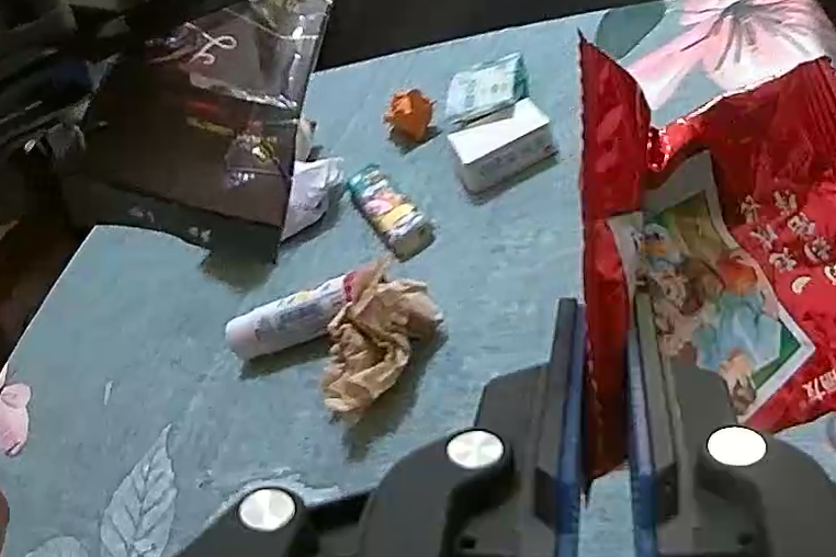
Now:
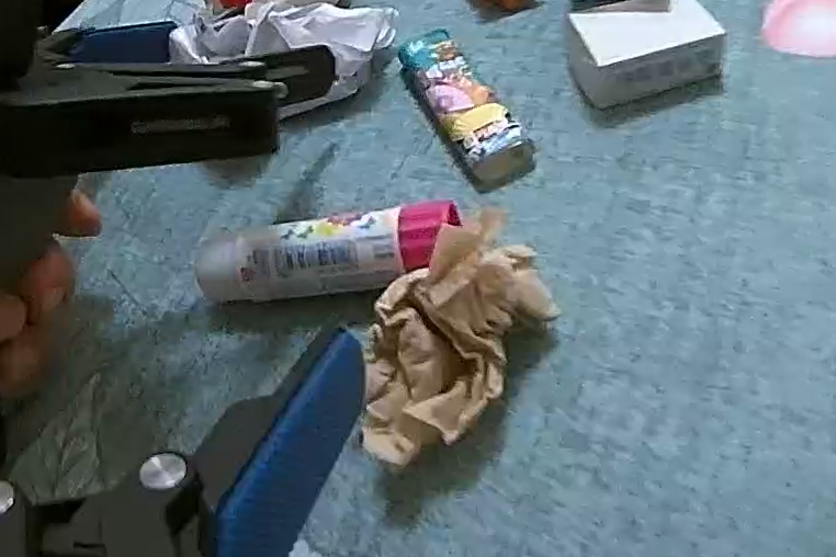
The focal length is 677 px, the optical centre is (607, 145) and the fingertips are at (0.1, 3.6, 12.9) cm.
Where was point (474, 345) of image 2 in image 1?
[385, 337]
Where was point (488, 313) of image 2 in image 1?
[391, 317]
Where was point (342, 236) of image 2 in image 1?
[312, 297]
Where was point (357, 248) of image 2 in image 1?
[321, 302]
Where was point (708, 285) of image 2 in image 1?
[543, 287]
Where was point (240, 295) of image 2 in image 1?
[258, 351]
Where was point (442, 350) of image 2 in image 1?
[368, 344]
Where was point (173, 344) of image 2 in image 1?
[219, 394]
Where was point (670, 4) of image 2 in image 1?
[515, 111]
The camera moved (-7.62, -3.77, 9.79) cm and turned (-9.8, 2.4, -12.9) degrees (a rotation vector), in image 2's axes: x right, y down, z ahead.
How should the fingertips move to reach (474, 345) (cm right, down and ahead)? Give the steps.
Same point in image 1: (385, 337)
Lens distortion: large, but it has little effect on this depth
Corrected for the turn = (385, 337) rotated by (9.8, -2.4, 12.9) degrees = (335, 163)
Parallax in y = 163 − 345 = -182 px
Pixels from centre = 163 − 145 = 18 px
Depth = (focal length × move down − pixels from centre × move ahead) / parallax = (677 × (-3.77) − 18 × 9.79) / (-182) = (-2552.29 − 176.22) / (-182) = -2728.51 / (-182) = 15.0 cm
Right of the camera ≈ -3.1 cm
Down from the camera ≈ 4.6 cm
From the fingertips = (right, down, depth) − fingertips = (-3.1, 4.6, 15.0) − (0.1, 3.6, 12.9) = (-3.2, 1.0, 2.1) cm
If I closed now, would that point be between the fingertips? no
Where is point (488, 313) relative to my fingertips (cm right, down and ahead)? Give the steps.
Same point in image 1: (391, 317)
Lens distortion: small
Corrected for the turn = (391, 317) rotated by (9.8, -2.4, 12.9) degrees = (345, 146)
Parallax in y = 146 − 313 = -167 px
Pixels from centre = 146 − 145 = 1 px
Depth = (focal length × move down − pixels from centre × move ahead) / parallax = (677 × (-3.77) − 1 × 9.79) / (-167) = (-2552.29 − 9.79) / (-167) = -2562.08 / (-167) = 15.3 cm
Right of the camera ≈ -2.8 cm
Down from the camera ≈ 3.9 cm
From the fingertips = (right, down, depth) − fingertips = (-2.8, 3.9, 15.3) − (0.1, 3.6, 12.9) = (-2.9, 0.3, 2.4) cm
If I closed now, would that point be between the fingertips? no
